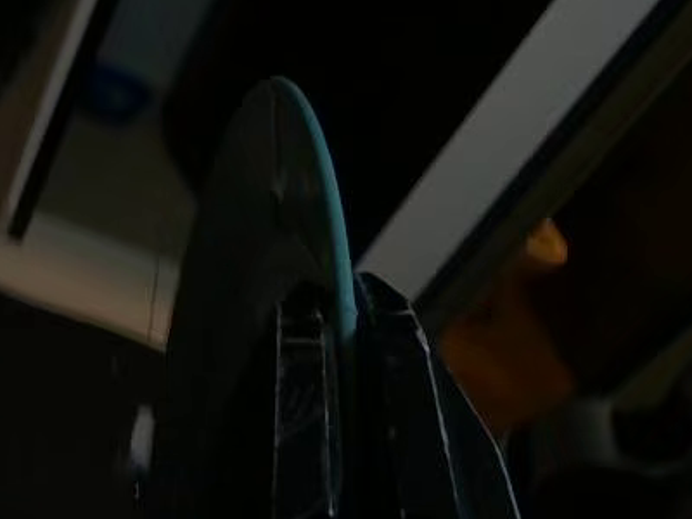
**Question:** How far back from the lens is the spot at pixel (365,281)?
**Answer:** ~9.6 centimetres.

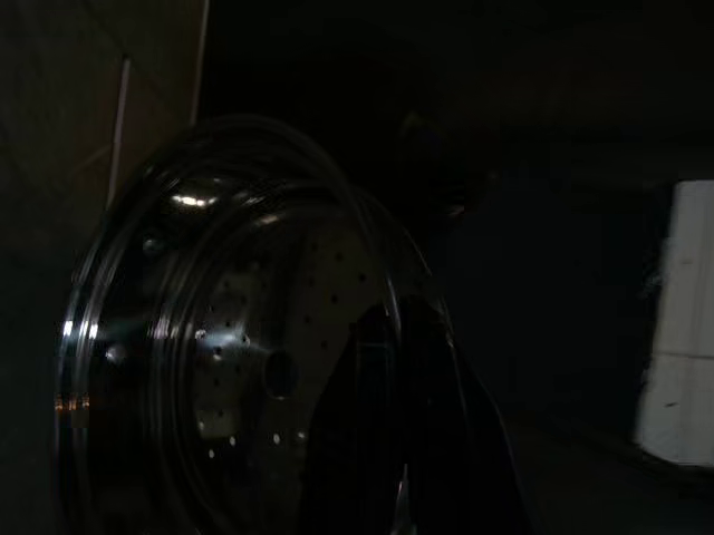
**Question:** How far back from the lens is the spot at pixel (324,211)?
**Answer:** ~18.2 centimetres.

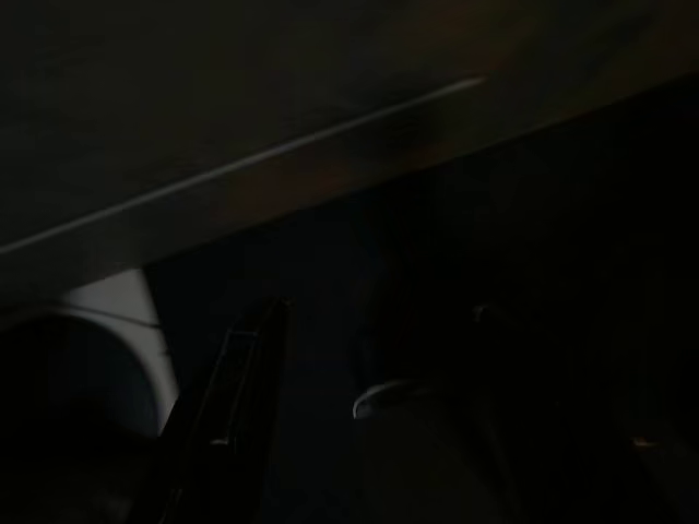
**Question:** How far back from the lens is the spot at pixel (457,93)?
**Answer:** ~28.1 centimetres.

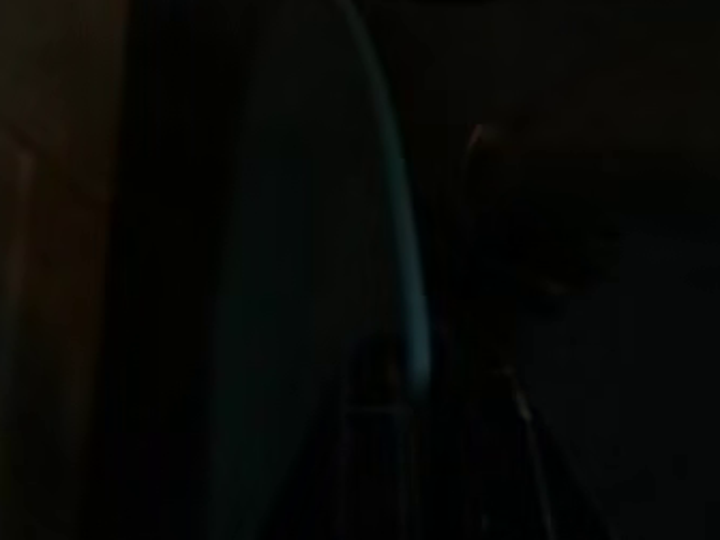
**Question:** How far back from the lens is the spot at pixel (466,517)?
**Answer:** ~7.6 centimetres.

